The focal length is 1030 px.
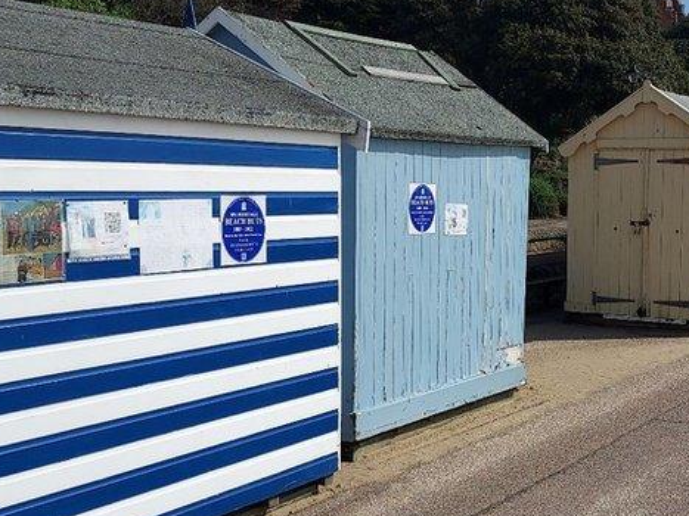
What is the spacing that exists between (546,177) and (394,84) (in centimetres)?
2227

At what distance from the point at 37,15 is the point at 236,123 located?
1344 mm

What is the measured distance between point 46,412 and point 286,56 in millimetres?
3270

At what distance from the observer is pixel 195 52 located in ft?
21.4

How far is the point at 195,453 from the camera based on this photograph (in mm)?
5332

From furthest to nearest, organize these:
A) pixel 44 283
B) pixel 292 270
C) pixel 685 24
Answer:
pixel 685 24 → pixel 292 270 → pixel 44 283

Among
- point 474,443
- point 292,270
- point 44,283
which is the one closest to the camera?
point 44,283

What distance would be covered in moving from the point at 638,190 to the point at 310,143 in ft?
23.9

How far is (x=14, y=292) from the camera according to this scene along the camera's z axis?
175 inches

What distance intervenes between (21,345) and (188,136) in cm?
135

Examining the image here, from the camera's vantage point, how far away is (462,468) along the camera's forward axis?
6731 millimetres

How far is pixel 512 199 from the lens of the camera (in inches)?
330

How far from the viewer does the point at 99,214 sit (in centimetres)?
480

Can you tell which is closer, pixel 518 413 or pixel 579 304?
pixel 518 413

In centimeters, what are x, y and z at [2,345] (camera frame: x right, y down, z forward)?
(-139, 36, 440)

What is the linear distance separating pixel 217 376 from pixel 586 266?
27.0 feet

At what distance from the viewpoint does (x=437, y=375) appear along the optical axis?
7671mm

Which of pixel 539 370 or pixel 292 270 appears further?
pixel 539 370

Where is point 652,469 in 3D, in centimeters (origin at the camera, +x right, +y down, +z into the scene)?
(202, 139, 657)

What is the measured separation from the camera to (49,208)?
180 inches

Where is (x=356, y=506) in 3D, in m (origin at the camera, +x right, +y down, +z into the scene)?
(0.07, 1.45, 6.02)

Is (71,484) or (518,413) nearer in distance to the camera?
(71,484)

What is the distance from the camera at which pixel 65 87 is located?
4665 millimetres
